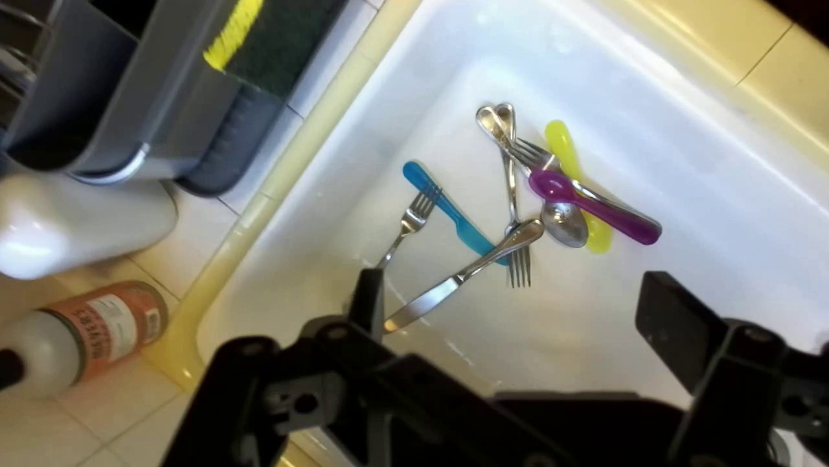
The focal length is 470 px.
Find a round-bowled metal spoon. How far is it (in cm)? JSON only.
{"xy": [565, 223], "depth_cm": 54.0}
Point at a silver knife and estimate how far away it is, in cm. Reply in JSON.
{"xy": [456, 283], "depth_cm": 58.4}
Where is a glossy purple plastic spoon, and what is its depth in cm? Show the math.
Position in the image: (599, 207)
Opposite edges: (530, 176), (660, 234)
Apparent span = √((660 − 530)² + (234 − 176)²) = 142 px
Physical span ≈ 15.6 cm
Distance = focal length × physical span ÷ apparent span = 470 × 15.6 ÷ 142 = 51.6 cm
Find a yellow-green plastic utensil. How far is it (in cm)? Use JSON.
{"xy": [563, 146], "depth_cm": 53.4}
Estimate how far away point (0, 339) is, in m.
0.403
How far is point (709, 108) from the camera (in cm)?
36.2
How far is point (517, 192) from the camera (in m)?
0.555
